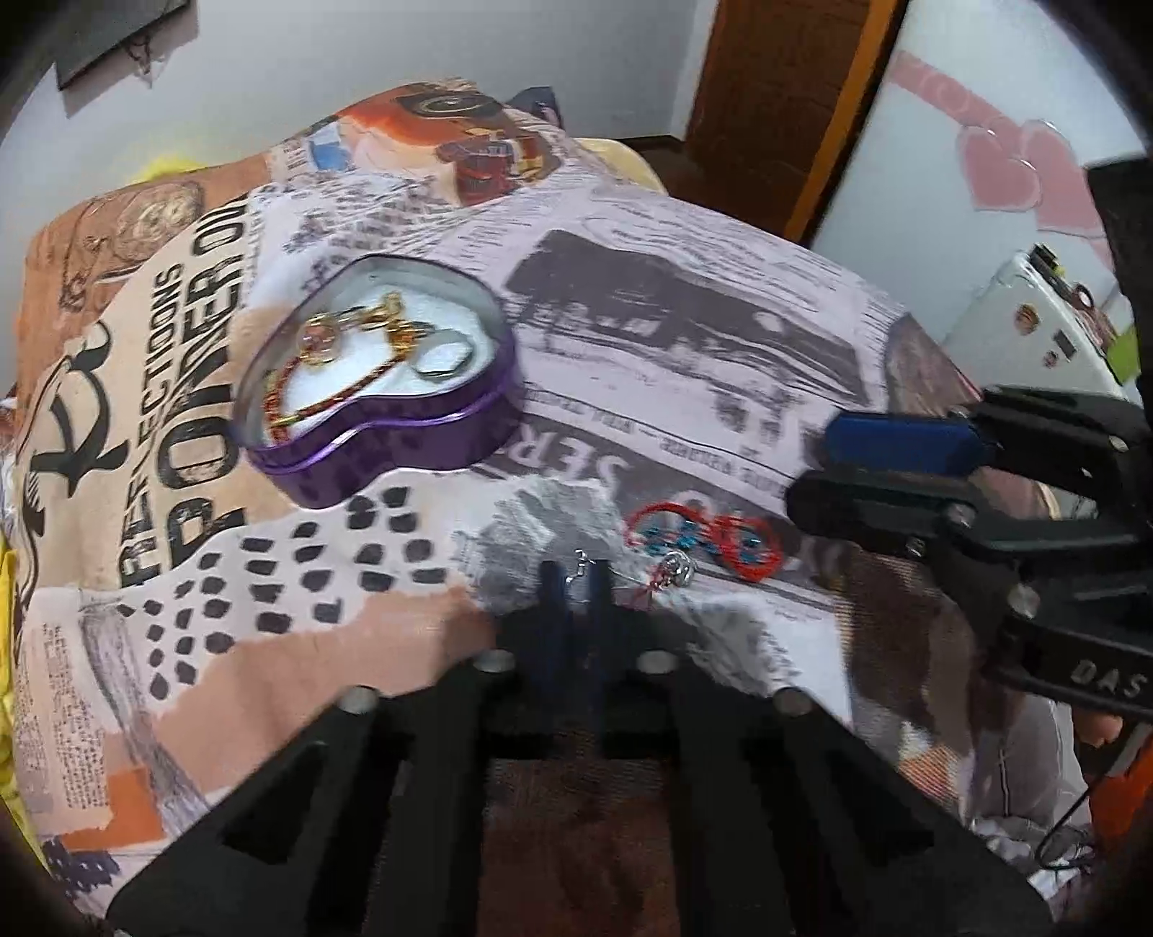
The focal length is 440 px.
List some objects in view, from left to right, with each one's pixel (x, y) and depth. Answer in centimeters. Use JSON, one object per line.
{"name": "red gold bracelet", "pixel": [318, 342], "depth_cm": 14.3}
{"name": "gold charm", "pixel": [319, 338], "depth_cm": 14.3}
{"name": "purple heart-shaped tin", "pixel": [362, 439], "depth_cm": 12.2}
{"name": "silver ring", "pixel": [439, 337], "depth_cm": 14.0}

